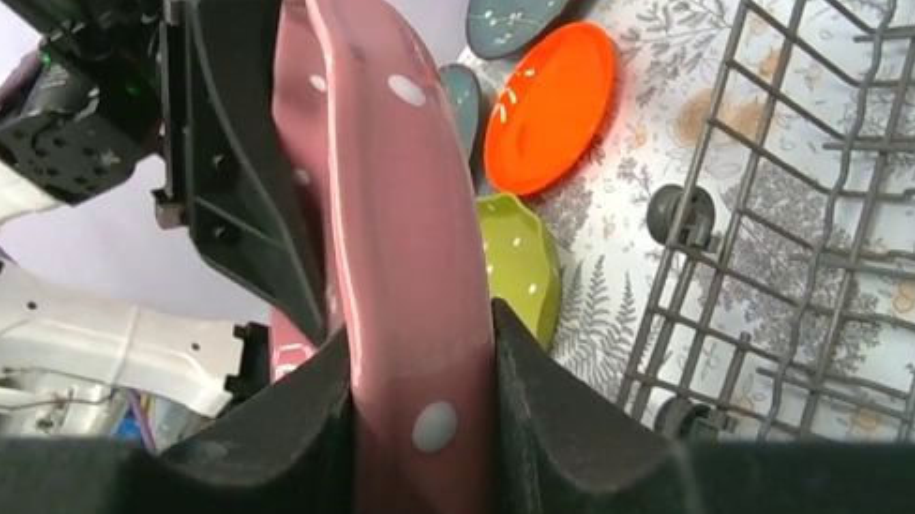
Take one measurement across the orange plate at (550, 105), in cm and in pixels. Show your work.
Physical span ~ 14.6 cm
Edge pixels: (505, 190), (596, 26)
Apparent span = sqrt((596 - 505)**2 + (190 - 26)**2) = 188 px
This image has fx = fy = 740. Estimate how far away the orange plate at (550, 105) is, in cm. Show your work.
Distance = focal length * physical span / apparent span = 740 * 14.6 / 188 = 57.5 cm
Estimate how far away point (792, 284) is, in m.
0.369
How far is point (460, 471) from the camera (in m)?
0.103
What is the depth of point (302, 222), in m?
0.230
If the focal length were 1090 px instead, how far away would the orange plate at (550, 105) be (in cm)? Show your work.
Distance = focal length * physical span / apparent span = 1090 * 14.6 / 188 = 84.6 cm
